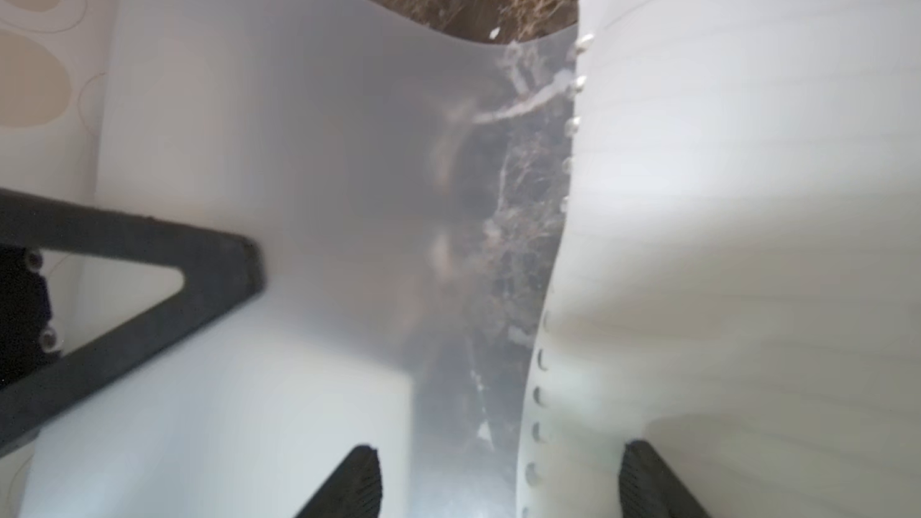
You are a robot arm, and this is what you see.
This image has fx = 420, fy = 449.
the lined page left/right of gripper: Right.
Vertical direction from the gripper axis to the lined page in wrist view: Up.
